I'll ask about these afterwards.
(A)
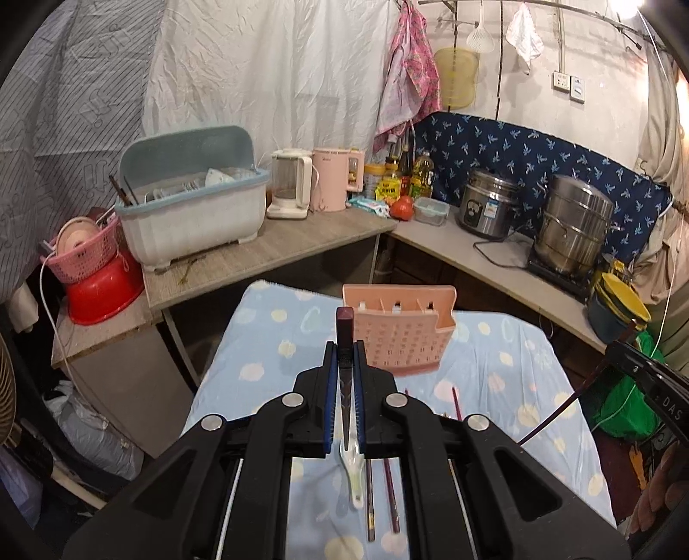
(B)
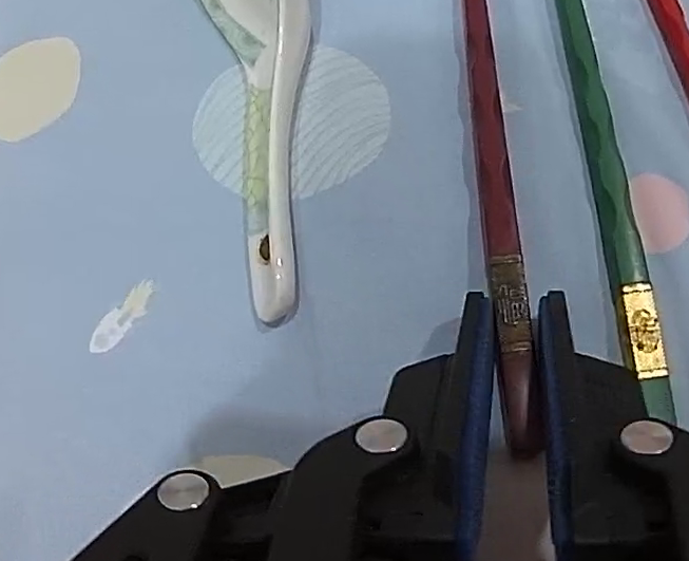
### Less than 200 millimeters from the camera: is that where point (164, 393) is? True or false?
true

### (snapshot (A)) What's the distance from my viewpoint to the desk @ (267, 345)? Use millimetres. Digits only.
465

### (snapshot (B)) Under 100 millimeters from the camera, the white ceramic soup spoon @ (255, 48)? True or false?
false

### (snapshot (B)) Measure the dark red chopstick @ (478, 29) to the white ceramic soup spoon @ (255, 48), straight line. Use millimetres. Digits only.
58

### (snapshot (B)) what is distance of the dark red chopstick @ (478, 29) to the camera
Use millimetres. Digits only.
152

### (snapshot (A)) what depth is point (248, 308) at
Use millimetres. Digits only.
530

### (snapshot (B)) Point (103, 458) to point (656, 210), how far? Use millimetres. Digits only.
131

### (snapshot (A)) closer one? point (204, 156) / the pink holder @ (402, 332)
pink holder @ (402, 332)

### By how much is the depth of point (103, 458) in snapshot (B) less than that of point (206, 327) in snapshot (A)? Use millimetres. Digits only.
677

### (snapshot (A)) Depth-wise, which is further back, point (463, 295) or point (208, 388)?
point (463, 295)

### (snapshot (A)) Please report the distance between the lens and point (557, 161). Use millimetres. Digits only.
808

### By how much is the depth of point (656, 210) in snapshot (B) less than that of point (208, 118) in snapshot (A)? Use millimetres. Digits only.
508

